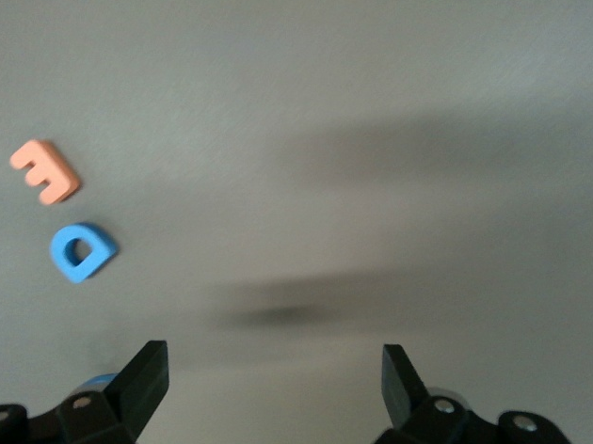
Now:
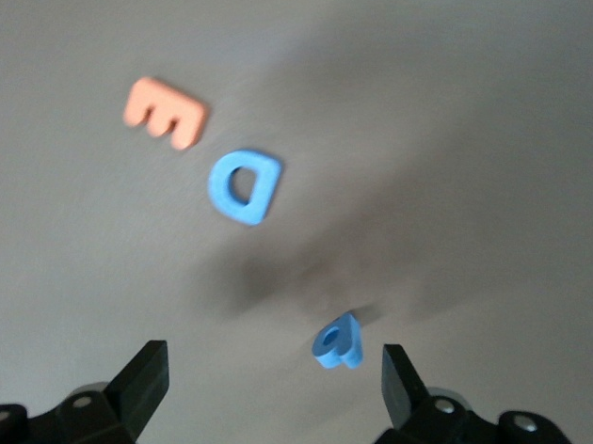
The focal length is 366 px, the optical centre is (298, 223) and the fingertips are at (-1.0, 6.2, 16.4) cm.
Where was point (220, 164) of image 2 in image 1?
[67, 230]
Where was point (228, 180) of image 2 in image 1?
[69, 243]
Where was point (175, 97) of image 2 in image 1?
[54, 164]
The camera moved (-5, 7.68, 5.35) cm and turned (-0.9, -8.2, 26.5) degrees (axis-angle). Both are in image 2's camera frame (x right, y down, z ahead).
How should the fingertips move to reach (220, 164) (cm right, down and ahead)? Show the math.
In image 1: (67, 230)
Lens distortion: small
Corrected for the turn = (67, 230) rotated by (0.9, 8.2, -26.5) degrees = (157, 308)
Disparity in y = 308 - 164 = 144 px
Pixels from centre = 308 - 223 = 85 px
Depth = (focal length * move down - pixels from centre * move ahead) / disparity = (366 * 7.68 - 85 * 5.35) / 144 = (2810.88 - 454.75) / 144 = 2356.13 / 144 = 16.4 cm
Right of the camera = (x - centre x) * depth / focal length = (220 - 298) * 16.4 / 366 = -3.5 cm
Down from the camera = (y - centre y) * depth / focal length = (164 - 223) * 16.4 / 366 = -2.6 cm
Offset = (right, down, depth) - fingertips = (-3.5, -2.6, 16.4) - (-1.0, 6.2, 16.4) = (-2.5, -8.8, 0.0) cm
Between the fingers? no
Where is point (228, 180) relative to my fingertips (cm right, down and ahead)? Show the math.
In image 1: (69, 243)
Lens distortion: small
Corrected for the turn = (69, 243) rotated by (0.9, 8.2, -26.5) degrees = (164, 318)
Disparity in y = 318 - 180 = 138 px
Pixels from centre = 318 - 223 = 95 px
Depth = (focal length * move down - pixels from centre * move ahead) / disparity = (366 * 7.68 - 95 * 5.35) / 138 = (2810.88 - 508.25) / 138 = 2302.63 / 138 = 16.7 cm
Right of the camera = (x - centre x) * depth / focal length = (228 - 298) * 16.7 / 366 = -3.2 cm
Down from the camera = (y - centre y) * depth / focal length = (180 - 223) * 16.7 / 366 = -2.0 cm
Offset = (right, down, depth) - fingertips = (-3.2, -2.0, 16.7) - (-1.0, 6.2, 16.4) = (-2.2, -8.2, 0.3) cm
Between the fingers? no
